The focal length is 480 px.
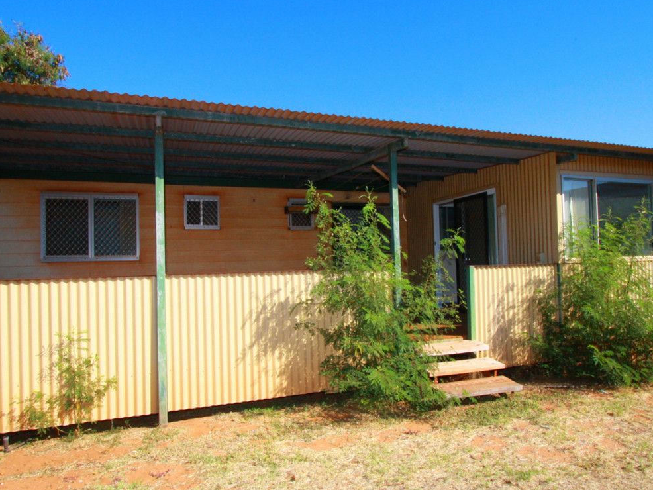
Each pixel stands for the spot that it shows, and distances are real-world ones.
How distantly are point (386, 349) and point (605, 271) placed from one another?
313cm

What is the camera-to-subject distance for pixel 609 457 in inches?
150

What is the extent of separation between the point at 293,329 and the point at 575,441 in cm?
296

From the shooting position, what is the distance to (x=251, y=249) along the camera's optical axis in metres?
8.28

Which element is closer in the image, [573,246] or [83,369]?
[83,369]

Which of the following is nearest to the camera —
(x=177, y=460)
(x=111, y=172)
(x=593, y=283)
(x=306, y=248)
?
(x=177, y=460)

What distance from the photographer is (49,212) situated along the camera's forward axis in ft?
23.5

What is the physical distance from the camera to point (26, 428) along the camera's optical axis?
14.2ft

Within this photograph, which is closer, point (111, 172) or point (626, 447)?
point (626, 447)

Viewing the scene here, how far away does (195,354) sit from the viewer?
16.3 ft

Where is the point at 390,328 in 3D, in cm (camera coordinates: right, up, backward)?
(68, -89, -507)

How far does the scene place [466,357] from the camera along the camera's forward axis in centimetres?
619

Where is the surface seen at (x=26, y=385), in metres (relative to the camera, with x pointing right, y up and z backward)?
(-2.73, -1.28, -4.36)

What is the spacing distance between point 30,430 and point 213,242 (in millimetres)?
3978

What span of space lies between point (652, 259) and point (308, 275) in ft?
19.0

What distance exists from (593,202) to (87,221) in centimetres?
772

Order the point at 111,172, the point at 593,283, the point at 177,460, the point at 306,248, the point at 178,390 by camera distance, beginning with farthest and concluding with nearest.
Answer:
the point at 306,248
the point at 111,172
the point at 593,283
the point at 178,390
the point at 177,460

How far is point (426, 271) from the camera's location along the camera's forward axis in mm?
6048

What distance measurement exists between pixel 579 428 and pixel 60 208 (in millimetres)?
7342

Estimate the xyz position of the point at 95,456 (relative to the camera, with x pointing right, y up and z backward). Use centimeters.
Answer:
(-197, -181, -408)

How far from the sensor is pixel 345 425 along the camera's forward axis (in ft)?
15.5

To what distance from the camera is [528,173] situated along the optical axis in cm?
721
